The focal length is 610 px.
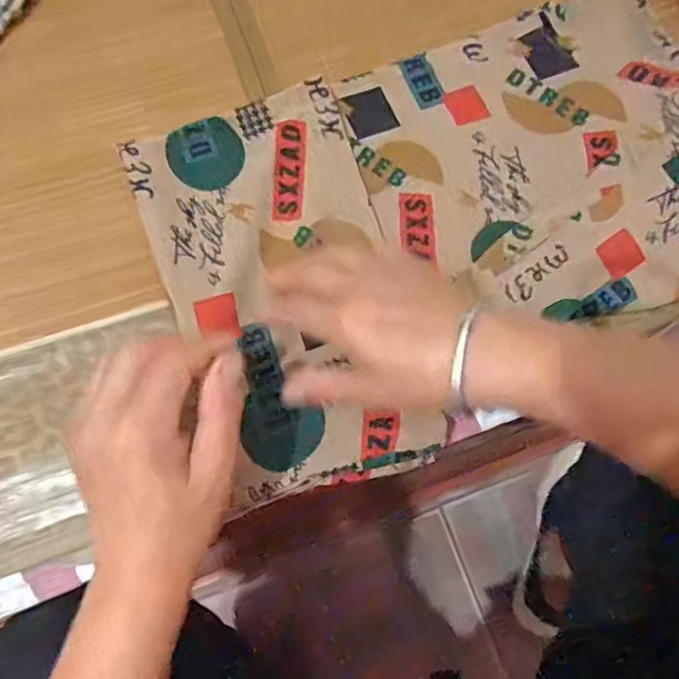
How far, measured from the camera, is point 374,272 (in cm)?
33.8

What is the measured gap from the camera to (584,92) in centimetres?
44.4

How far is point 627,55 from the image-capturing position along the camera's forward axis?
450 mm

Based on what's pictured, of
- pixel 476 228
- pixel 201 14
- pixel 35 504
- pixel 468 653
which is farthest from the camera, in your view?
pixel 468 653

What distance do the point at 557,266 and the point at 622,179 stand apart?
8.7 cm

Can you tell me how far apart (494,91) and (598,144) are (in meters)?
0.085

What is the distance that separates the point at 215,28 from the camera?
1.571 ft

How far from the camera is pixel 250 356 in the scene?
384 mm

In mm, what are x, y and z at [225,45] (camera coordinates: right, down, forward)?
(-86, -224, 474)

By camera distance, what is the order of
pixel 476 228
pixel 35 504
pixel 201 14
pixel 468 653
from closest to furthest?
pixel 35 504
pixel 476 228
pixel 201 14
pixel 468 653

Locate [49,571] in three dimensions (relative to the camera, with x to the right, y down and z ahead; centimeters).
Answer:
(-17.1, 13.8, 36.8)

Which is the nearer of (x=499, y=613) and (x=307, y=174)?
(x=307, y=174)

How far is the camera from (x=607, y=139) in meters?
0.432

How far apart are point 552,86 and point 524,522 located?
55.2cm

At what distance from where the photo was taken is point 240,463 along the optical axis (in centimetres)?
35.4

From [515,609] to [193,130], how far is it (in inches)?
26.08

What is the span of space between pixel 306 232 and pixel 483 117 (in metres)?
0.160

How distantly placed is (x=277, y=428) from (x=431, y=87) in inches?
10.75

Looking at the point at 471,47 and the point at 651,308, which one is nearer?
the point at 651,308

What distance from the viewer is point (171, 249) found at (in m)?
0.403

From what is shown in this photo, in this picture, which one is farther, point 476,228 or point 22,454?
point 476,228

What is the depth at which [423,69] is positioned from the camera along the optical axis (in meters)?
0.451

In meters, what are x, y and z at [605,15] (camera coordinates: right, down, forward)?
(0.201, -0.245, 0.453)
